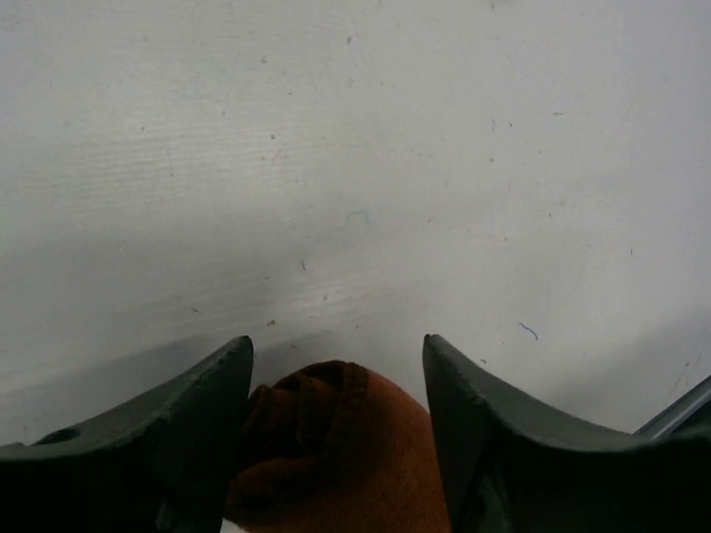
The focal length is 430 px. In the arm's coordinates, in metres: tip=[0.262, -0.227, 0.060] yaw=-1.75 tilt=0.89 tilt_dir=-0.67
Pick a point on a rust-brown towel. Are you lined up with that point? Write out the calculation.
Rust-brown towel: at (339, 455)
Spot straight below the gripper: (282, 315)
Offset right in the image ~ -0.005 m (measured parallel to the ground, though from here the point appears right of the landing spot)
Offset up in the image ~ -0.036 m
Image right, in the arm's axes = (cos(yaw), sin(yaw)) = (cos(-1.75), sin(-1.75)) = (-0.178, -0.984)
Image up, in the arm's axes = (-sin(yaw), cos(yaw)) = (0.984, -0.178)
Move = offset right * image right + offset up * image up = -0.005 * (-0.178, -0.984) + (-0.036) * (0.984, -0.178) = (-0.035, 0.011) m
Goal = tip + move = (0.262, -0.227) + (-0.035, 0.011) = (0.227, -0.216) m
Distance to move = sqrt((-0.035)**2 + 0.011**2) = 0.037 m
Lined up (within 0.02 m)? 0.037 >= 0.02, so no
